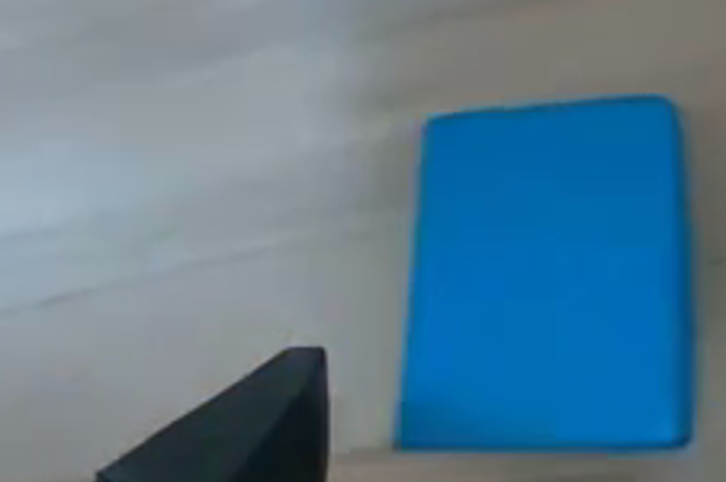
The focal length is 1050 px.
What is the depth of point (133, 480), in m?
0.07
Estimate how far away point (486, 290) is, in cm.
11.2
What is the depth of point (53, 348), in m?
0.15
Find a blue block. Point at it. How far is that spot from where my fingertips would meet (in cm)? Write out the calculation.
Where the fingertips would meet: at (556, 400), depth ≈ 11.0 cm
Blue block: at (547, 274), depth ≈ 11.1 cm
Forward = object depth - fingertip depth = 11.1 - 11.0 = 0.1 cm
Right of the fingertips ≈ -0.1 cm
Down from the fingertips ≈ -1.3 cm
Distance = √(forward² + right² + down²) = √(0.1² + (-0.1)² + (-1.3)²) = 1.3 cm
